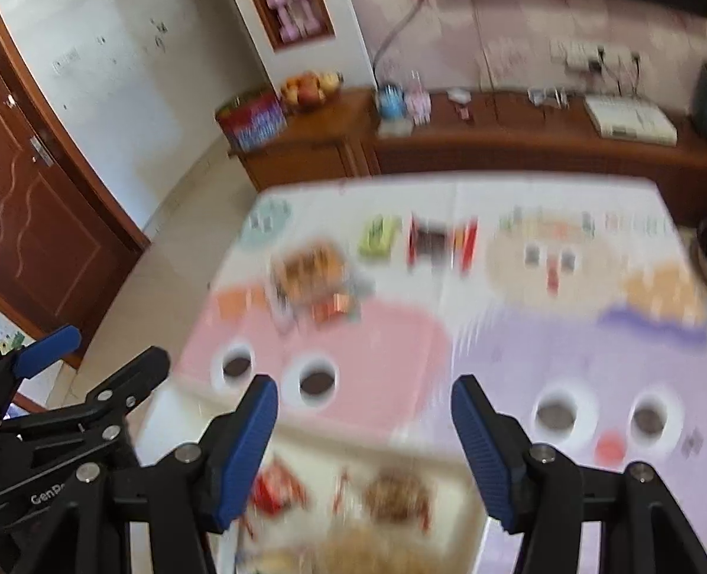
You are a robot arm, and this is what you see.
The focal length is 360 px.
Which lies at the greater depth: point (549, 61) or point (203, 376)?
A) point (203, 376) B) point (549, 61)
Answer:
B)
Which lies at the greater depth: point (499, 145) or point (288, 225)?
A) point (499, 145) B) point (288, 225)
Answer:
A)
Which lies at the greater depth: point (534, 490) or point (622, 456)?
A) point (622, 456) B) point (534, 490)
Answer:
A)
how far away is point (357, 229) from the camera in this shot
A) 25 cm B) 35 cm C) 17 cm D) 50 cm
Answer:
D)
